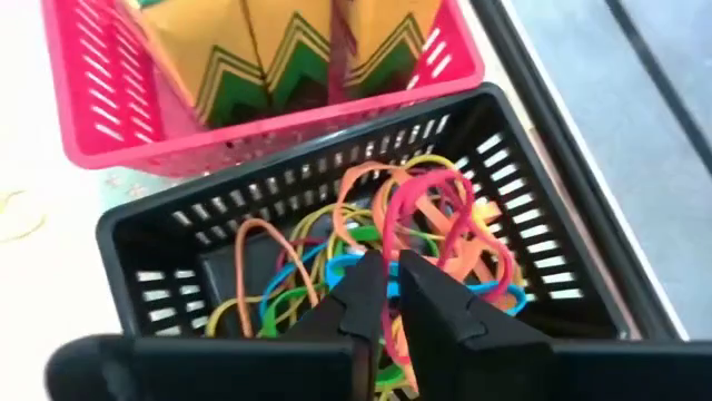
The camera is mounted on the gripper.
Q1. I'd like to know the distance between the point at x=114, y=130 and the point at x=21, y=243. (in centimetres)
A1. That's roughly 23.2 cm.

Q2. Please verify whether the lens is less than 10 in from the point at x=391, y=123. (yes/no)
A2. Yes.

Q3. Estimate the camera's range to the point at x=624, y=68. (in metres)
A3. Approximately 1.564 m.

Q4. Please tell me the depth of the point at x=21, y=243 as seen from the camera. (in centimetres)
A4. Roughly 28.1 cm.

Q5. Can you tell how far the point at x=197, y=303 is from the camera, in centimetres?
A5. Estimated at 14.7 cm.

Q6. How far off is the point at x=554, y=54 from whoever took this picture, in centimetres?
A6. 153.5 cm, roughly.

